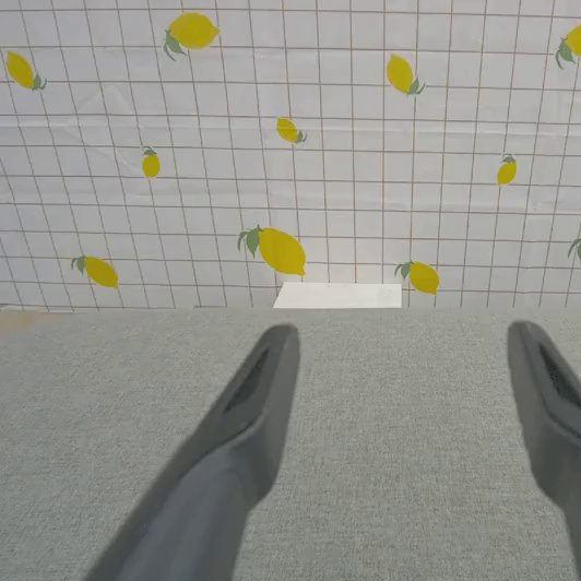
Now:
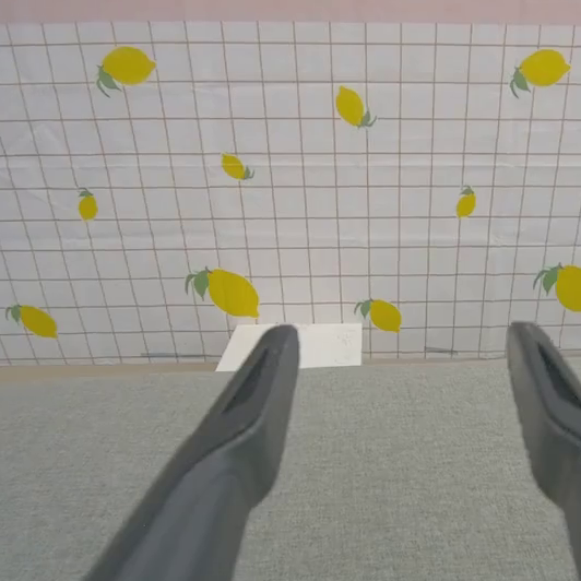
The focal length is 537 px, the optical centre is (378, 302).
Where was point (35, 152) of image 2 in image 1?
[104, 112]
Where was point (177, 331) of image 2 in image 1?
[228, 285]
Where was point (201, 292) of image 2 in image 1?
[252, 249]
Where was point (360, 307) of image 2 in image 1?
[401, 269]
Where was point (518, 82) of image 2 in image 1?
[563, 53]
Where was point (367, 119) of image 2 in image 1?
[416, 87]
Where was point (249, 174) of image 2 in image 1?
[302, 137]
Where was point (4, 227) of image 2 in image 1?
[73, 182]
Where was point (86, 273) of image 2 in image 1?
[147, 228]
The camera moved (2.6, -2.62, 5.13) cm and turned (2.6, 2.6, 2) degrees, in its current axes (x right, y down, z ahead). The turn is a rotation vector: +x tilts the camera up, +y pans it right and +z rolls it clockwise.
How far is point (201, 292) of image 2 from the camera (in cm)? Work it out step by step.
In image 1: (252, 249)
Lens distortion: small
Corrected for the turn = (252, 249) rotated by (-2.6, -2.6, -2) degrees = (225, 278)
Shift in x = 225 - 201 = 24 px
Pixels from centre = 225 - 378 = -153 px
Depth = (focal length * move right - pixels from centre * move ahead) / shift = (537 * 2.6 - (-153) * 5.13) / 24 = (1396.2 - (-784.89)) / 24 = 2181.09 / 24 = 90.9 cm
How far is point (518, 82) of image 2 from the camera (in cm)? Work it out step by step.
In image 1: (563, 53)
Lens distortion: small
Corrected for the turn = (563, 53) rotated by (-2.6, -2.6, -2) degrees = (525, 80)
Shift in x = 525 - 518 = 7 px, too small to triangulate
Depth ≈ 77.4 cm
